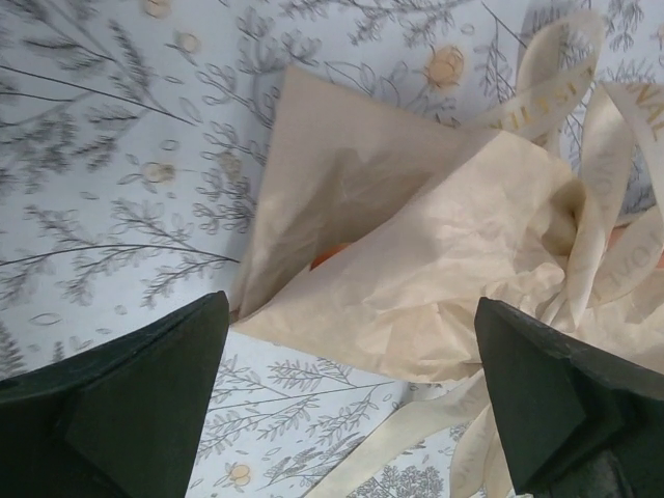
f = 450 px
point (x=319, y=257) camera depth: 8.0 inches
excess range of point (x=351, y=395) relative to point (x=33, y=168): 3.3 inches
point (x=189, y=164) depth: 7.8 inches
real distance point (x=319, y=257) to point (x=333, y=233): 0.7 inches
